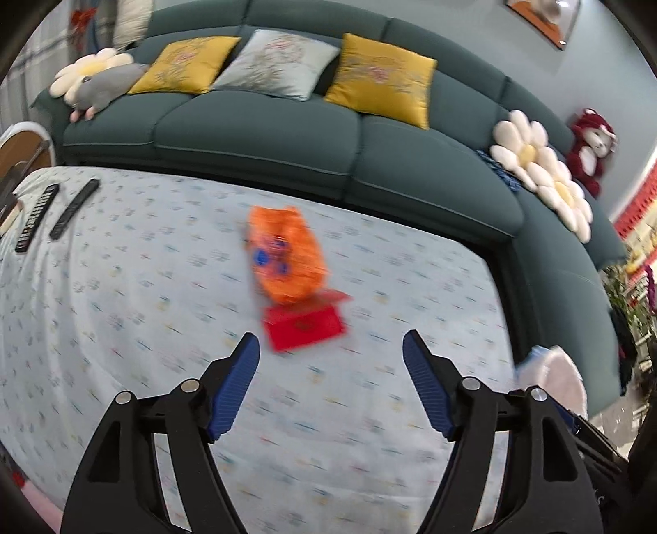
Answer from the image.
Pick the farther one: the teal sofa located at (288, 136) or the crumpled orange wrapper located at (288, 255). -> The teal sofa.
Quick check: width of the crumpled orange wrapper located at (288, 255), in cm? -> 9.0 cm.
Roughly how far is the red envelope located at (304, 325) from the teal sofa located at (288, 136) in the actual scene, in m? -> 0.604 m.
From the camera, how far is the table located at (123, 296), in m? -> 0.236 m.
